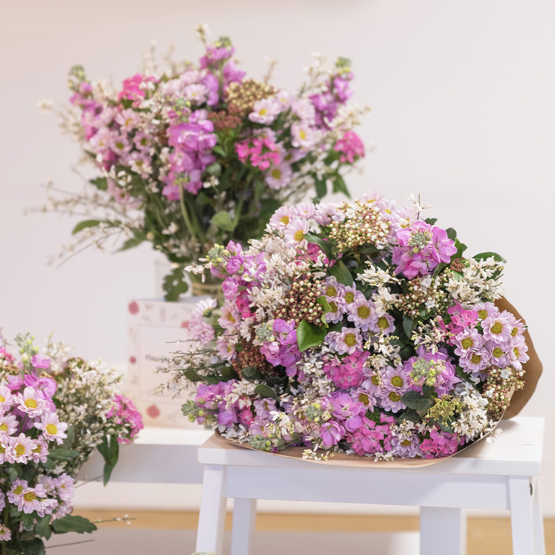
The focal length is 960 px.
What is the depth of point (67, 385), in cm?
118.8
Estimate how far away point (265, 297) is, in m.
0.93
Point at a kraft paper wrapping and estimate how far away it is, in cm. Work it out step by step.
Location: (421, 462)
Edge pixels: (223, 447), (540, 373)
Size in pixels = √((540 − 223)² + (447 − 373)²) = 326 px
True size ≈ 33.3 cm
Depth = focal length × true size / size in pixels = 960 × 33.3 / 326 = 98.1 cm
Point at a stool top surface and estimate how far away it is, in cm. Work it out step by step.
Location: (470, 460)
Edge pixels: (198, 458), (542, 449)
Size in pixels = √((542 − 198)² + (458 − 449)²) = 344 px
True size ≈ 34.8 cm
Depth = focal length × true size / size in pixels = 960 × 34.8 / 344 = 97.1 cm
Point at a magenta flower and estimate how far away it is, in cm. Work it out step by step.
Location: (421, 249)
Edge pixels: (393, 263), (447, 237)
Size in pixels = √((447 − 393)² + (263 − 237)²) = 60 px
True size ≈ 5.8 cm
Depth = focal length × true size / size in pixels = 960 × 5.8 / 60 = 92.8 cm
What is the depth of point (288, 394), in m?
0.96
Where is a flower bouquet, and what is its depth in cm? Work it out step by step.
Location: (353, 336)
Edge pixels: (175, 353), (522, 334)
Size in pixels = √((522 − 175)² + (353 − 334)²) = 348 px
True size ≈ 33.9 cm
Depth = focal length × true size / size in pixels = 960 × 33.9 / 348 = 93.5 cm
